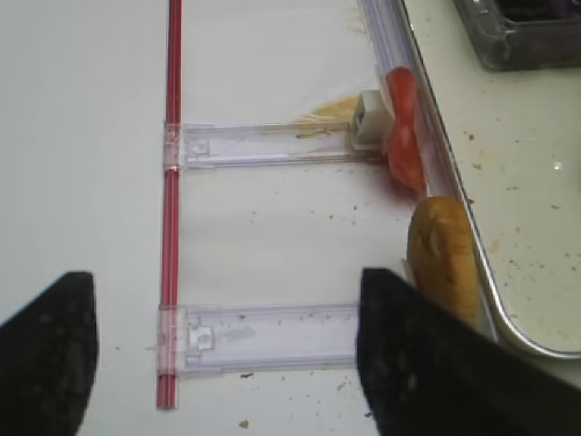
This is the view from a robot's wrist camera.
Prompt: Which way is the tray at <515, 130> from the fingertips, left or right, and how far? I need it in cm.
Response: 20.3cm right

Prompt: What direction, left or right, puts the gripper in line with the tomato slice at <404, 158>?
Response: right

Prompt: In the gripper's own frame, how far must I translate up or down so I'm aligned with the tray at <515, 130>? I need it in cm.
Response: 4.3cm down

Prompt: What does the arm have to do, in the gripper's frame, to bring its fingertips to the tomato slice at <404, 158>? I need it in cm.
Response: 11.2cm right / 4.5cm down / 22.6cm forward

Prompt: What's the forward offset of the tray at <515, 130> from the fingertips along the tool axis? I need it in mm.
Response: 276mm

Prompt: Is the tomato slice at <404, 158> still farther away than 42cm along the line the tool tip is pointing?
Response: no

